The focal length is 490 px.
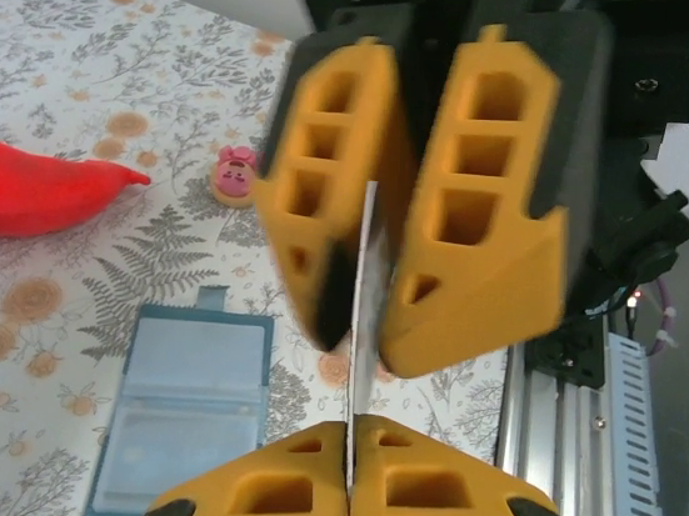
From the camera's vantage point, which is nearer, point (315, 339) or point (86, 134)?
point (315, 339)

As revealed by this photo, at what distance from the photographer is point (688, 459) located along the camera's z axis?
0.406 metres

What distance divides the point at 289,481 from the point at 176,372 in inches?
12.07

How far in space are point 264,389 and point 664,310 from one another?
1.324 feet

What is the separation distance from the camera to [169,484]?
31.0 cm

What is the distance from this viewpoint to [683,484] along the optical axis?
392mm

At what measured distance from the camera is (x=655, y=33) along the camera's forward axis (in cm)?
10.9

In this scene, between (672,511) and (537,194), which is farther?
(672,511)

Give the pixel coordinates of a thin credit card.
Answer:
(354, 392)

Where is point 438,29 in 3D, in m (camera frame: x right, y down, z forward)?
(0.023, -0.056, 0.120)

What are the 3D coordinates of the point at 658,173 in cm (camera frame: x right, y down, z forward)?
(22.8, -6.2, 35.6)

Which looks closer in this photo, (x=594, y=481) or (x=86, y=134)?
(x=594, y=481)

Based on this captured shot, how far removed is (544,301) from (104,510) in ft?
1.014

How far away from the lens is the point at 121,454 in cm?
31.1

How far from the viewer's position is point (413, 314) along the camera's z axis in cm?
8.6

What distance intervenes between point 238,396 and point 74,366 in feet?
0.391

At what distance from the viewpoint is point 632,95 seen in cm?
11.8

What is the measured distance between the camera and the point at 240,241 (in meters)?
0.445
